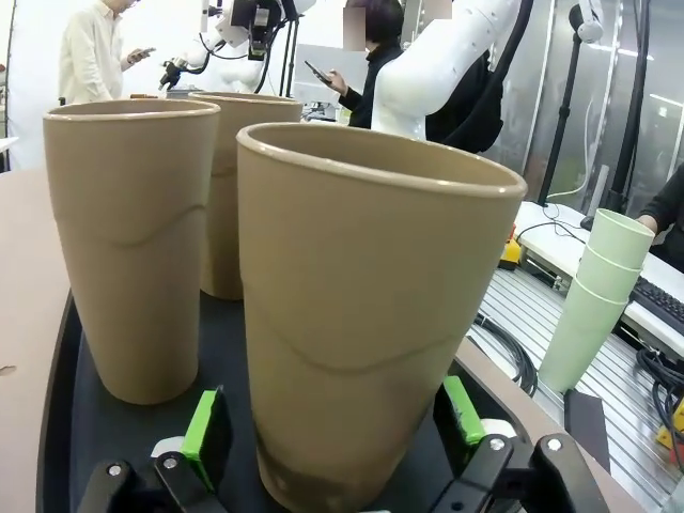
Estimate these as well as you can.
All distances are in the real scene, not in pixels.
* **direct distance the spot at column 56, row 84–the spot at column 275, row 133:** 305.2 centimeters
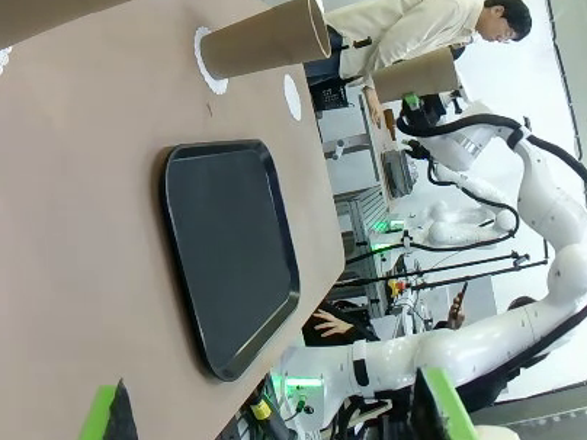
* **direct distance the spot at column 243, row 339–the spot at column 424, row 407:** 53.5 centimeters
